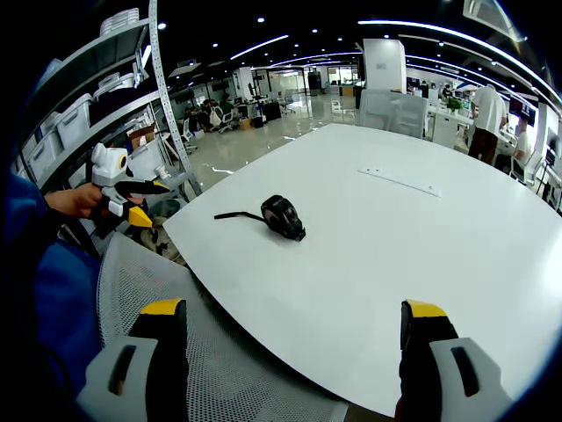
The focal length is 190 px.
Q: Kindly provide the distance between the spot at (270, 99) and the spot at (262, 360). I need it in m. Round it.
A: 6.2 metres
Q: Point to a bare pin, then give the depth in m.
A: Bare pin not visible
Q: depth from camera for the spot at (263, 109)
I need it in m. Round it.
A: 4.7 metres
